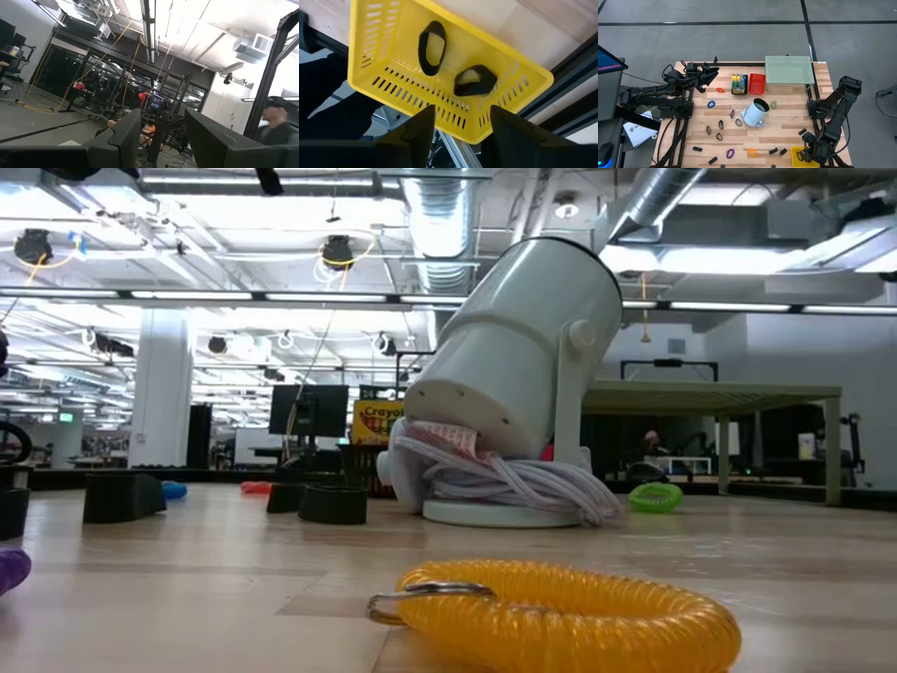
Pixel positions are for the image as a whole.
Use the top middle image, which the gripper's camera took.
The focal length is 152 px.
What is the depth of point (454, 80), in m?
0.191
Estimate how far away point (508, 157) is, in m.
0.081
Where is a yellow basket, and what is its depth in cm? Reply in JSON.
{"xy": [382, 88], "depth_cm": 16.5}
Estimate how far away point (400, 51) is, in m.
0.181
